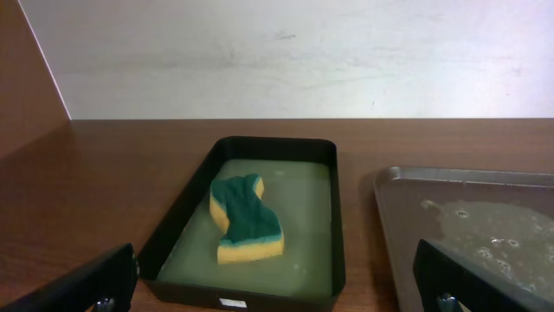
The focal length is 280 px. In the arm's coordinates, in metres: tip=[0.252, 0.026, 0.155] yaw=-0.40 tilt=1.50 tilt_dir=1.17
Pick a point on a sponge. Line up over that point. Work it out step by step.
Sponge: pixel (247, 221)
Going straight down, the gripper lands: below the picture
Offset right in the picture: about -0.036 m
Offset up in the picture: about 0.159 m
Picture right, in the arm's axes = (cos(yaw), sin(yaw)) = (cos(-0.40), sin(-0.40)) = (0.921, -0.389)
Picture up, in the arm's axes = (-sin(yaw), cos(yaw)) = (0.389, 0.921)
Move = offset right * picture right + offset up * picture up = -0.036 * (0.921, -0.389) + 0.159 * (0.389, 0.921) = (0.029, 0.160) m
New position = tip + move = (0.252, 0.026) + (0.029, 0.160) = (0.281, 0.186) m
Distance to move = sqrt(0.029^2 + 0.160^2) = 0.163 m
Already lined up (within 0.02 m)? 0.163 >= 0.02, so no
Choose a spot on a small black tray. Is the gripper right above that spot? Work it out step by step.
Small black tray: pixel (234, 147)
Going straight down, the gripper lands: below the picture
Offset right in the picture: about -0.076 m
Offset up in the picture: about 0.347 m
Picture right, in the arm's axes = (cos(yaw), sin(yaw)) = (cos(-0.40), sin(-0.40)) = (0.921, -0.389)
Picture up, in the arm's axes = (-sin(yaw), cos(yaw)) = (0.389, 0.921)
Move = offset right * picture right + offset up * picture up = -0.076 * (0.921, -0.389) + 0.347 * (0.389, 0.921) = (0.065, 0.349) m
New position = tip + move = (0.252, 0.026) + (0.065, 0.349) = (0.317, 0.375) m
Distance to move = sqrt(0.065^2 + 0.349^2) = 0.355 m
Lined up (within 0.02 m)? 0.355 >= 0.02, so no
